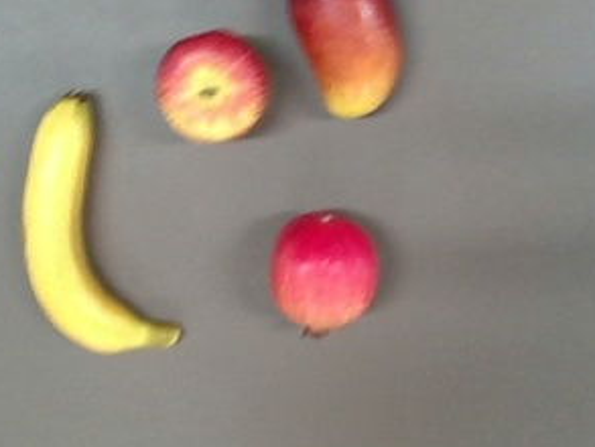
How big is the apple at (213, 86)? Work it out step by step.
Real size ≈ 7.1 cm
Opposite edges: (156, 98), (266, 76)
Apparent size = √((266 − 156)² + (98 − 76)²) = 112 px
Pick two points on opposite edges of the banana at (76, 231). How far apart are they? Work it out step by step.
Real size ≈ 16.8 cm
Opposite edges: (37, 128), (122, 350)
Apparent size = √((122 − 37)² + (350 − 128)²) = 238 px
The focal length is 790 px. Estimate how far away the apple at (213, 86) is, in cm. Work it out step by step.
Distance = focal length × real size ÷ apparent size = 790 × 7.1 ÷ 112 = 50.1 cm
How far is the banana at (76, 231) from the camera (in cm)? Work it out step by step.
Distance = focal length × real size ÷ apparent size = 790 × 16.8 ÷ 238 = 55.8 cm
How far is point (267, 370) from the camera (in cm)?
60.3
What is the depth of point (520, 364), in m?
0.606
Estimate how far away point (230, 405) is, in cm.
60.8
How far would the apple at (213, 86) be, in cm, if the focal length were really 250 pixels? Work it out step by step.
Distance = focal length × real size ÷ apparent size = 250 × 7.1 ÷ 112 = 15.8 cm
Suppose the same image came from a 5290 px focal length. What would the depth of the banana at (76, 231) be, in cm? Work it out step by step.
Distance = focal length × real size ÷ apparent size = 5290 × 16.8 ÷ 238 = 373.4 cm
